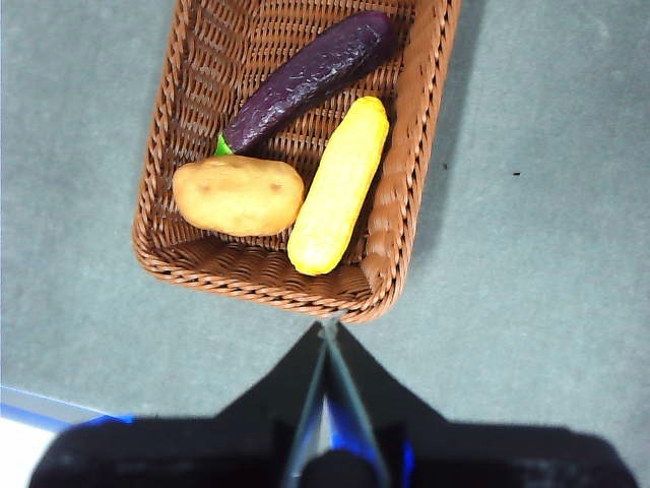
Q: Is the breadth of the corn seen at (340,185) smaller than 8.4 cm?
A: Yes
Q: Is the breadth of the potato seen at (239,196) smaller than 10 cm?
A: Yes
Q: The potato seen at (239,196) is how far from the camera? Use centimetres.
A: Approximately 30.6 cm.
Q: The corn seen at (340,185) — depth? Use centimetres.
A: I'd estimate 31.5 cm.
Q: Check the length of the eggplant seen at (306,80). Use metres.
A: Maybe 0.147 m.
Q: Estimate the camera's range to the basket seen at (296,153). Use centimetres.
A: The basket seen at (296,153) sits about 36.3 cm away.
